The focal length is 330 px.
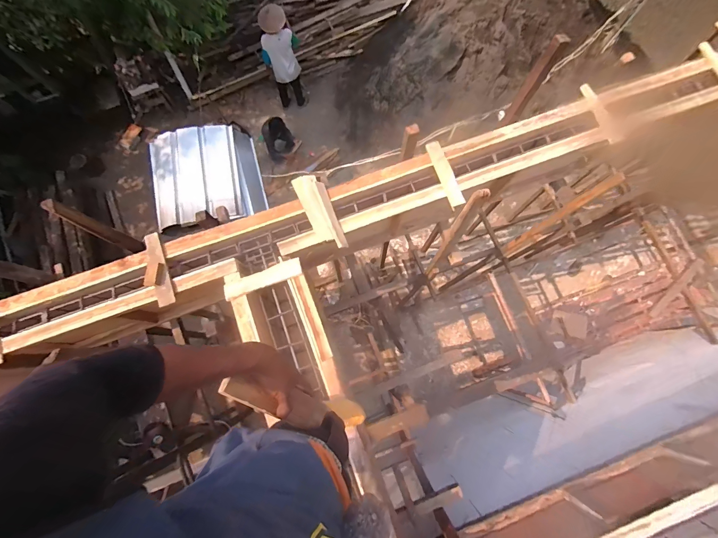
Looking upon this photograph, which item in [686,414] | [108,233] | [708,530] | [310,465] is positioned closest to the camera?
[310,465]

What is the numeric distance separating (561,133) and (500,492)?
2084mm

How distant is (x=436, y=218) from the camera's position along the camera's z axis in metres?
1.785

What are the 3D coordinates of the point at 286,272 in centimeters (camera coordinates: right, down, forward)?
(-31.6, 1.5, 143.4)

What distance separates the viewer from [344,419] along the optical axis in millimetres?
1276

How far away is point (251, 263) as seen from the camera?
152.8 centimetres

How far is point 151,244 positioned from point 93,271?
28.0 cm

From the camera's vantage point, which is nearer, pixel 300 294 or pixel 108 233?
pixel 300 294

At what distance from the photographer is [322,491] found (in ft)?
1.512

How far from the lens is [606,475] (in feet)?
4.937

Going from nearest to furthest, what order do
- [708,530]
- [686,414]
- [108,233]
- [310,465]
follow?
[310,465] → [708,530] → [108,233] → [686,414]

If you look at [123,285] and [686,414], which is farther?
[686,414]

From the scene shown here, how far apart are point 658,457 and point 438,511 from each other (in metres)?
1.033

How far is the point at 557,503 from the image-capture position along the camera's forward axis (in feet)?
4.860

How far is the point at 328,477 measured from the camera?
476mm

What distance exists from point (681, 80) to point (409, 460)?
109.87 inches

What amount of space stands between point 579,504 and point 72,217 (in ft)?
8.305

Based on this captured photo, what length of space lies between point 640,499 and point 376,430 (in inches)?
61.62

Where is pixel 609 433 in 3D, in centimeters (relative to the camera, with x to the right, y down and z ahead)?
(138.6, 90.7, 180.7)

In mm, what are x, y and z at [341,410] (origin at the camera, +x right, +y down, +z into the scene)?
(-68, 559, 1290)

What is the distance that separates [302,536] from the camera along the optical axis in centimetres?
32.0

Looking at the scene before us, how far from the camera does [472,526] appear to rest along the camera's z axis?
59.94 inches

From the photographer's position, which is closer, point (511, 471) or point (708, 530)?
point (708, 530)
